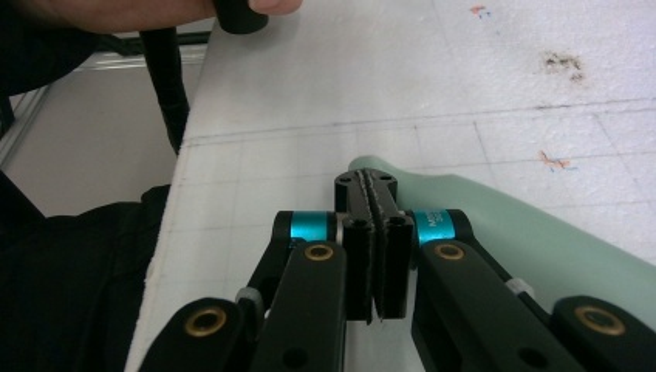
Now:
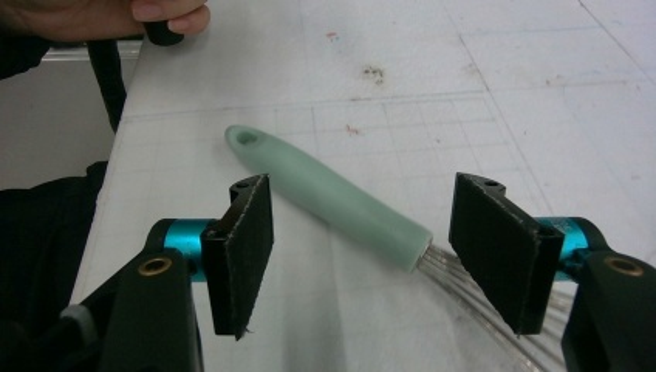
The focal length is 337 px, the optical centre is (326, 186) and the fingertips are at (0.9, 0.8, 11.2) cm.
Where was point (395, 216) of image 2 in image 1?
out of view
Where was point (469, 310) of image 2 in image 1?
out of view
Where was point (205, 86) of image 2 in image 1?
[298, 91]
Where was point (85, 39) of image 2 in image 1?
[136, 28]
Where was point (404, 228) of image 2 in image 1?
out of view
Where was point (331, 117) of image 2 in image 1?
[511, 137]
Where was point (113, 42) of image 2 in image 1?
[173, 36]
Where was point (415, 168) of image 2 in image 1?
out of view
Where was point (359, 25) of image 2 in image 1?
out of view
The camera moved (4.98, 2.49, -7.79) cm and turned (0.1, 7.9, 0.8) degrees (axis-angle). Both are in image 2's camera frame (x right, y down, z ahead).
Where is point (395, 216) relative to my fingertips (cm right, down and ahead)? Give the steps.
Same point in image 1: out of view, so can't triangulate
Estimated depth ≈ 16.0 cm
Right of the camera = (x - centre x) · depth / focal length = (395 - 326) · 16.0 / 337 = 3.3 cm
Down from the camera = (y - centre y) · depth / focal length = (216 - 186) · 16.0 / 337 = 1.4 cm
Offset = (right, down, depth) - fingertips = (3.3, 1.4, 16.0) - (0.9, 0.8, 11.2) = (2.4, 0.6, 4.8) cm
Would closing now pinch that exact spot? no
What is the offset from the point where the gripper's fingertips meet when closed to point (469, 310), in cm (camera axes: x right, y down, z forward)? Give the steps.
Same point in image 1: out of view, so can't triangulate
Estimated depth ≈ 15.4 cm
Right of the camera = (x - centre x) · depth / focal length = (469 - 326) · 15.4 / 337 = 6.5 cm
Down from the camera = (y - centre y) · depth / focal length = (310 - 186) · 15.4 / 337 = 5.7 cm
Offset = (right, down, depth) - fingertips = (6.5, 5.7, 15.4) - (0.9, 0.8, 11.2) = (5.6, 4.9, 4.2) cm
Would closing now pinch that exact spot? no
